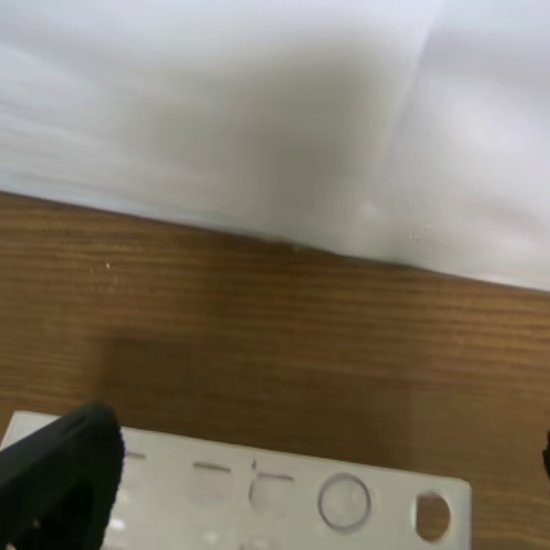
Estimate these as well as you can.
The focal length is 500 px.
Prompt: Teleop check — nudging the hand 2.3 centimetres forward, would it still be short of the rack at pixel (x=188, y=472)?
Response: Yep

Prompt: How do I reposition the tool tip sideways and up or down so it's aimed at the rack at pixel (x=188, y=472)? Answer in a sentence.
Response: To face the rack at pixel (x=188, y=472) head-on, the hand should translate 5.5 centimetres left and 7.7 centimetres down.

